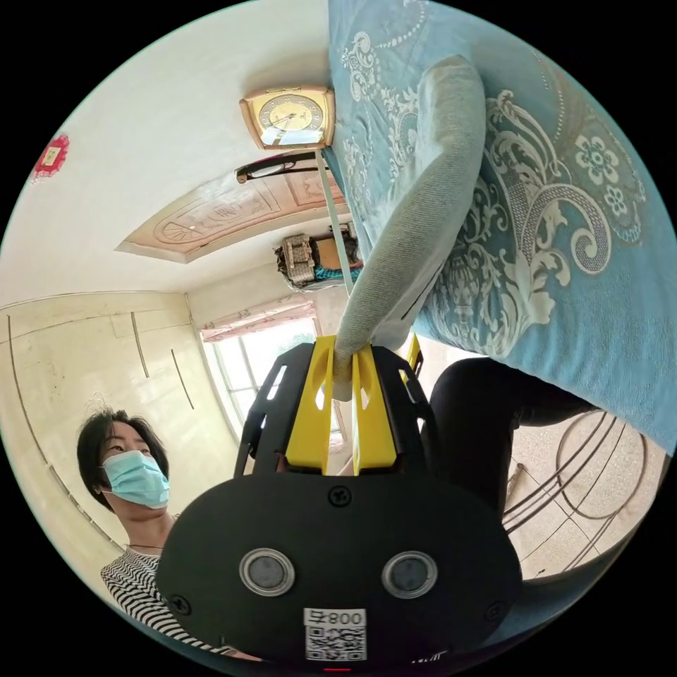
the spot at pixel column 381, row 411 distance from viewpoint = 0.08 m
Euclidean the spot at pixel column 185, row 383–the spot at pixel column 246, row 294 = 1.67 m
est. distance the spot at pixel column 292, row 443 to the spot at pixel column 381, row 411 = 0.04 m
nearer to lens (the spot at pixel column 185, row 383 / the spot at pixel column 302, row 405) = The spot at pixel column 302, row 405
